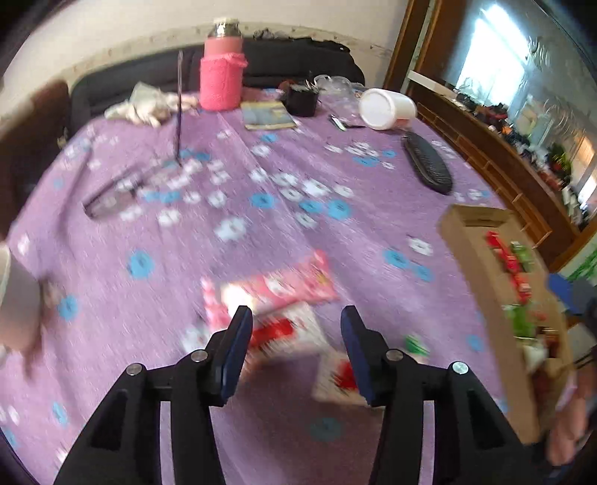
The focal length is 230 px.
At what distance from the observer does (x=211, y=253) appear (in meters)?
0.177

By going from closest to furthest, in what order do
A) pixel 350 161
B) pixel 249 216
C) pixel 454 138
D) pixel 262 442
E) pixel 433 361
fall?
pixel 262 442 → pixel 433 361 → pixel 249 216 → pixel 350 161 → pixel 454 138

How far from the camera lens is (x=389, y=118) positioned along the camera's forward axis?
1.153 ft

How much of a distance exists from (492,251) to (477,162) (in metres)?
0.812

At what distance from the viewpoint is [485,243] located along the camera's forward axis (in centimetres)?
25.2

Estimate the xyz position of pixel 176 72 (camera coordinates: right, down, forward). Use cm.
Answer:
(-64.4, -95.3, 81.6)

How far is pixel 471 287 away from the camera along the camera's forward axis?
19.6 centimetres

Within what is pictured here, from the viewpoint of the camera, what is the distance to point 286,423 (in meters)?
0.115

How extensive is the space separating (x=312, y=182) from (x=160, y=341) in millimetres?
208

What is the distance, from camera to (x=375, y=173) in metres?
0.286

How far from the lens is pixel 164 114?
0.978ft

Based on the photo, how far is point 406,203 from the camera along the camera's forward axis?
259mm

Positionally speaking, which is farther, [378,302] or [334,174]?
[334,174]

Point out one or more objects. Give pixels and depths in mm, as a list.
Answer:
- red-and-white snack packet [287, 331]: 151 mm
- pink packet [283, 285]: 152 mm
- purple flowered tabletop [261, 231]: 196 mm

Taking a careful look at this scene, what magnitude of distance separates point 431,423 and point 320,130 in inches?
16.01

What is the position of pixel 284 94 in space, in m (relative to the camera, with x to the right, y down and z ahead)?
(-0.025, -0.299, 0.365)

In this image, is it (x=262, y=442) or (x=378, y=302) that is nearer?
(x=262, y=442)

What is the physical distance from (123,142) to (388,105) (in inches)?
18.39
